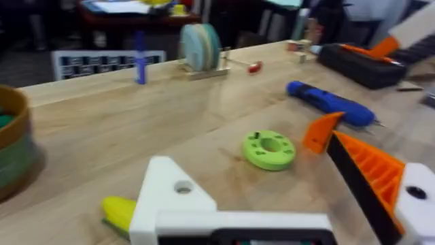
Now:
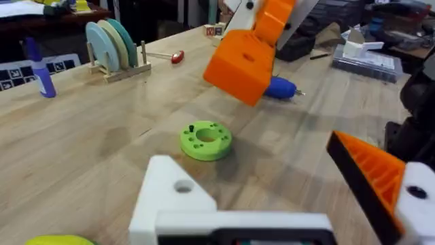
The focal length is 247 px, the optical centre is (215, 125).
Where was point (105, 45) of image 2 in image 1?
[195, 46]
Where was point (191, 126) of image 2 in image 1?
[256, 133]
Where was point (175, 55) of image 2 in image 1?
[253, 65]
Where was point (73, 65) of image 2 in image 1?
[159, 60]
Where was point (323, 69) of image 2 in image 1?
[410, 104]
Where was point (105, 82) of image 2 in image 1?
[187, 78]
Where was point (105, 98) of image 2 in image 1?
[184, 93]
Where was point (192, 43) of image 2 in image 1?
[272, 56]
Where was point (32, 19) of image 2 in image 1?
[138, 17]
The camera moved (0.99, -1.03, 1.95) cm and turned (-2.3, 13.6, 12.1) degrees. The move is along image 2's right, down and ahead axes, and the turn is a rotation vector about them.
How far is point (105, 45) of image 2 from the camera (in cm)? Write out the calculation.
In image 1: (195, 46)
Lens distortion: small
With the camera's turn undone = (195, 46) rotated by (2.3, -13.6, -12.1) degrees = (114, 43)
Parallax in x = 114 - 105 = 9 px, too small to triangulate
Estimated depth ≈ 53.4 cm
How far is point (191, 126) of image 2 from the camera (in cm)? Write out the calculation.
In image 1: (256, 133)
Lens distortion: small
With the camera's turn undone = (256, 133) rotated by (2.3, -13.6, -12.1) degrees = (197, 121)
Parallax in x = 197 - 191 = 6 px, too small to triangulate
Estimated depth ≈ 42.8 cm
